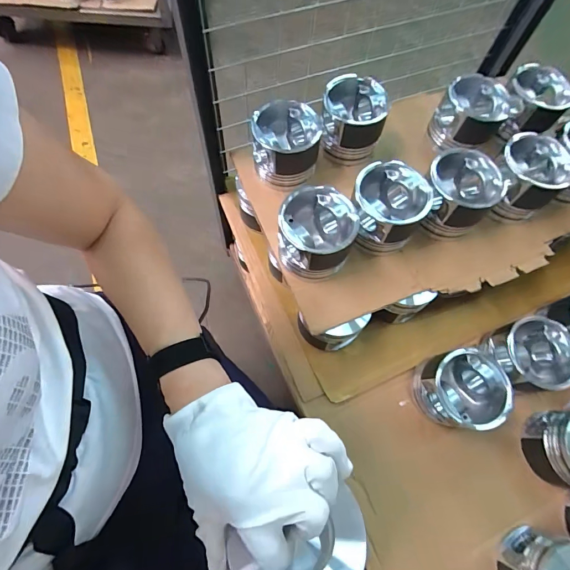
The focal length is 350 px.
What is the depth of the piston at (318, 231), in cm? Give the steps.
Edge pixels: (318, 185), (318, 278)
Actual size ≈ 14.4 cm
Size in pixels = 278 - 185 = 93 px
Distance = focal length × actual size / size in pixels = 350 × 14.4 / 93 = 54.2 cm
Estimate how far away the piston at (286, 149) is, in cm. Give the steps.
Edge pixels: (285, 100), (285, 188)
Actual size ≈ 15.2 cm
Size in pixels = 188 - 100 = 88 px
Distance = focal length × actual size / size in pixels = 350 × 15.2 / 88 = 60.5 cm
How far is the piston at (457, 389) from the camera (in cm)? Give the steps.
Edge pixels: (412, 389), (513, 389)
Actual size ≈ 16.0 cm
Size in pixels = 513 - 412 = 101 px
Distance = focal length × actual size / size in pixels = 350 × 16.0 / 101 = 55.4 cm
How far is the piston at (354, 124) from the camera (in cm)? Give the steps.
Edge pixels: (353, 73), (353, 163)
Actual size ≈ 16.4 cm
Size in pixels = 163 - 73 = 90 px
Distance = focal length × actual size / size in pixels = 350 × 16.4 / 90 = 63.8 cm
